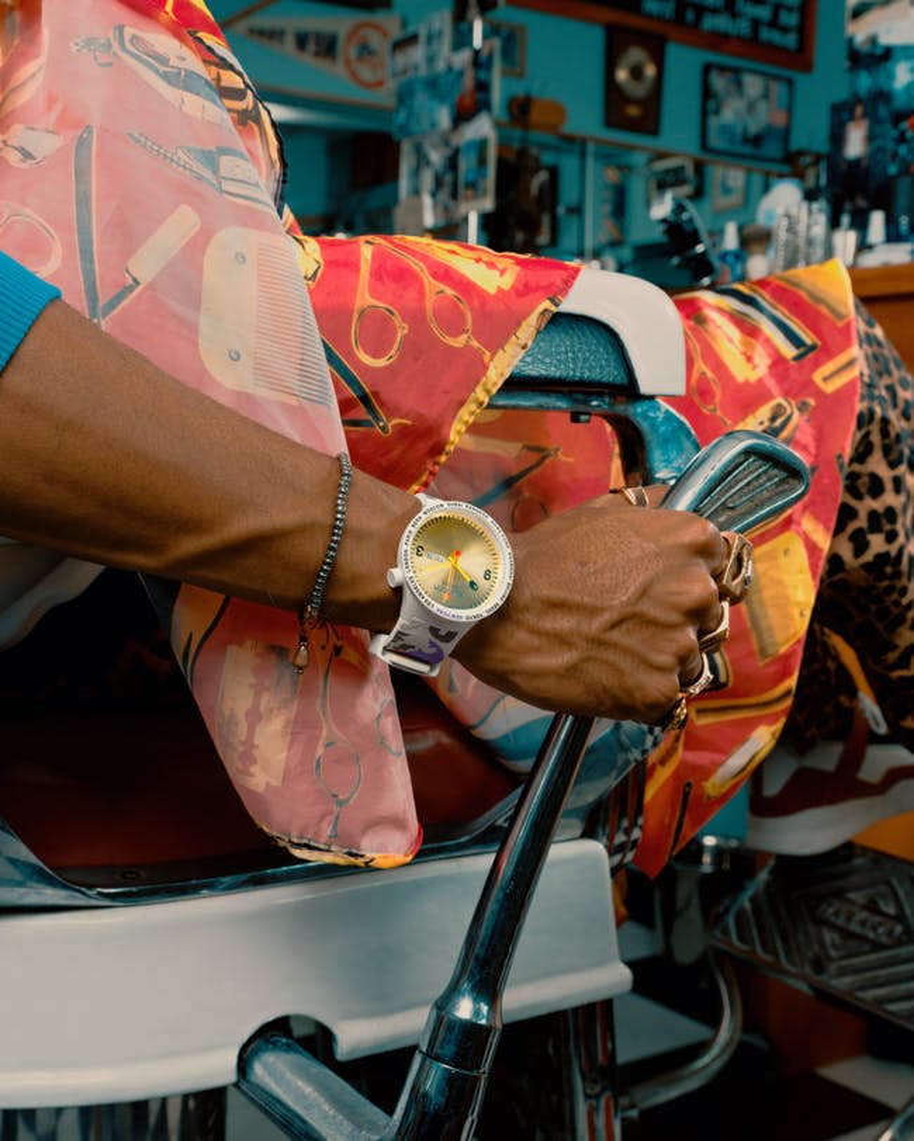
| distance from camera to the yellow watch dial (millimetres) | 726 |
| the beaded bracelet range from camera (millimetres) | 708 |
| Euclidean the gold ring at pixel (736,568)–the beaded bracelet at pixel (324,569) (millimetres) | 174 |
| the wristwatch at pixel (445,582)–the surface at (274,641) distance (millimetres) | 68 |
| lens-to-gold ring at pixel (736,568) distance (millimetres) | 781 |
| the surface at (513,877) depth (from camera) (millimetres) | 763 |
| the wristwatch observed depth (millimetres) | 722 |
